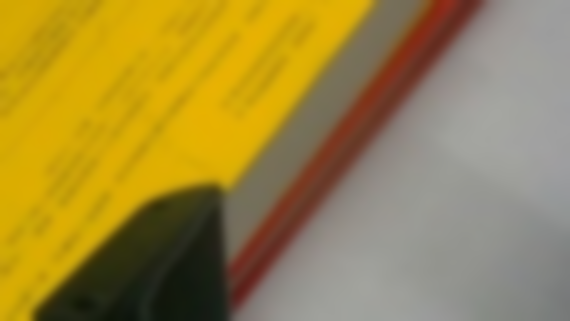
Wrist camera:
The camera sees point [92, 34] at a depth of 19 cm.
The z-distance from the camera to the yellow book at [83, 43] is 19 cm.
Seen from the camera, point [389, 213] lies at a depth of 15 cm.
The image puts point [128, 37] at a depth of 19 cm.
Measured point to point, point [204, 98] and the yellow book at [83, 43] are 5 cm apart.
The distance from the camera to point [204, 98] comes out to 16 cm.
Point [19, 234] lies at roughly 17 cm from the camera.
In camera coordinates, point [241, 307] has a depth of 16 cm.
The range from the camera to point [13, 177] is 18 cm.
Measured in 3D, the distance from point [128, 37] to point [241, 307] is 8 cm.
